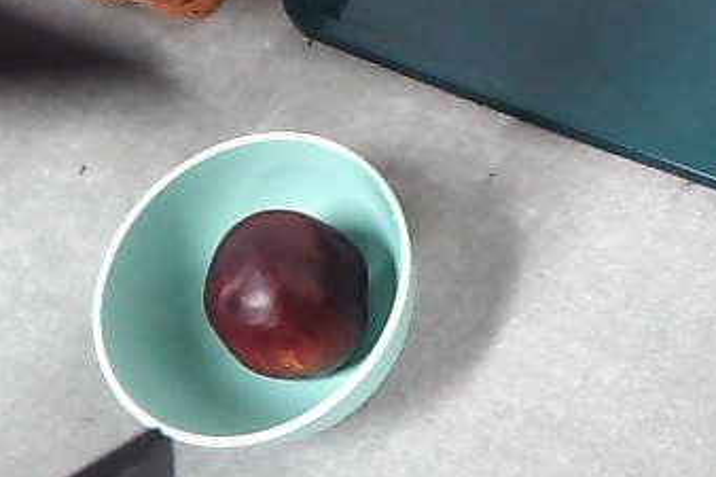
Which gripper-frame move puts the fingers right at the dark green tray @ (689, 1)? Answer in centimetres. Roughly is fine. Return JSON. Use signs: + is right and down and forward.

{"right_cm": 10, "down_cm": -1, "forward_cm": 31}

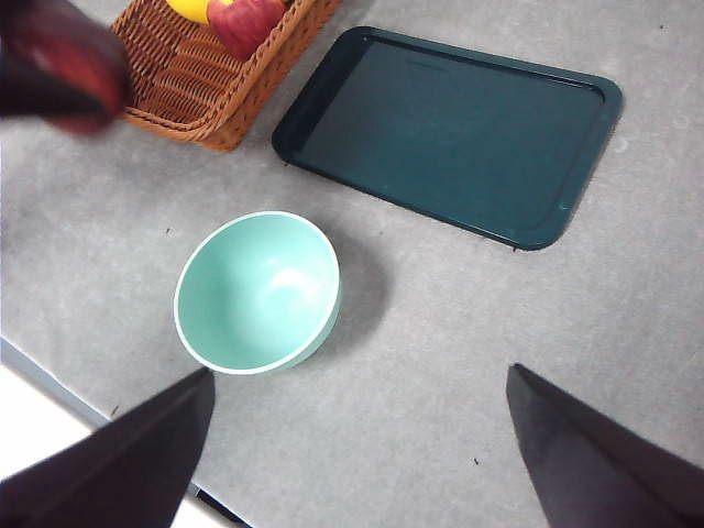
Which gripper-frame move puts the fingers right at the dark green tray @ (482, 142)? Answer in centimetres. Roughly is fine. Return JSON. Use signs: + is right and down and forward.

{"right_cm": 10, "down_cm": -2, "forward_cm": 31}

